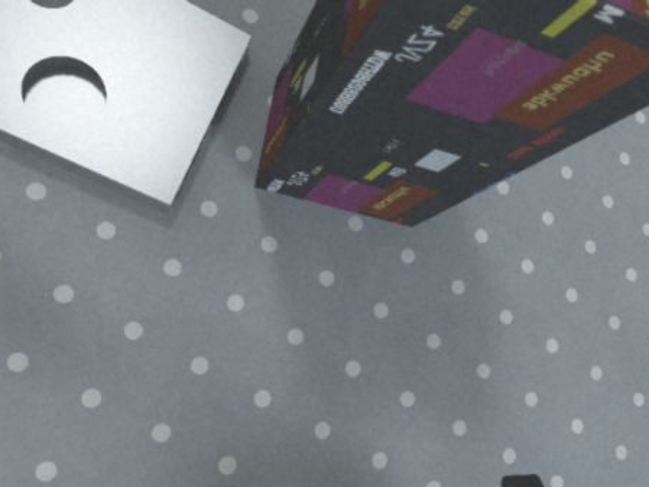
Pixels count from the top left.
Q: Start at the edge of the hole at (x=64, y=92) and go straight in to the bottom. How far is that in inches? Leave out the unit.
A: 0.3
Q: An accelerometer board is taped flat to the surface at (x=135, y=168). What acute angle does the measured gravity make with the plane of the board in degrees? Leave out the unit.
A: 90
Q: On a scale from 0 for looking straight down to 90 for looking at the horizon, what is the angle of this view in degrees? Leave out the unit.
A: 20
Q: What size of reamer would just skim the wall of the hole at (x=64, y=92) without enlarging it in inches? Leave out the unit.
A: 0.9
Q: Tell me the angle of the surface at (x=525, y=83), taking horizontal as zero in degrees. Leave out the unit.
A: 90
